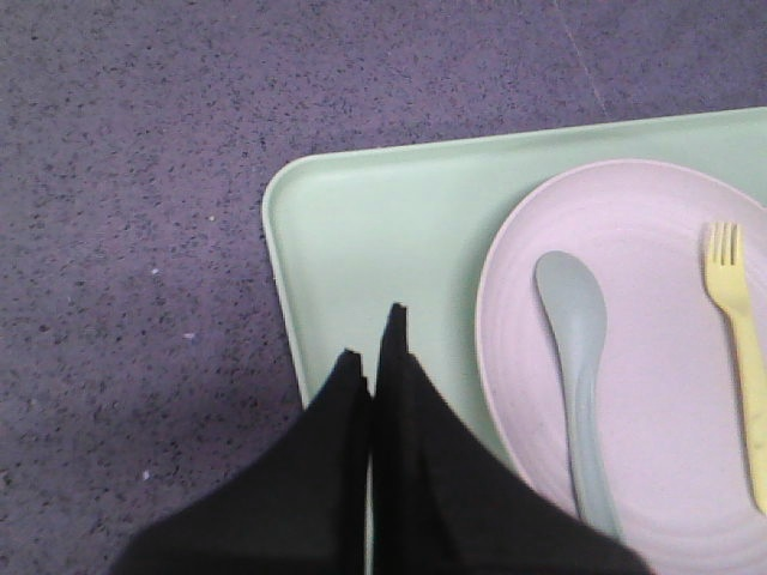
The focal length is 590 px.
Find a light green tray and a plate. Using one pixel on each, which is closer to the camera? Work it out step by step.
Light green tray: pixel (372, 228), depth ≈ 30.9 cm
Plate: pixel (632, 216), depth ≈ 34.8 cm
Compare the depths: 30.9 < 34.8
Answer: light green tray
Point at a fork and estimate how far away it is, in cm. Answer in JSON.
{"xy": [725, 262], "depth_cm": 34.7}
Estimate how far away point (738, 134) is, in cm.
39.9
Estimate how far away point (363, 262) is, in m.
0.30
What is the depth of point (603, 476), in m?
0.28
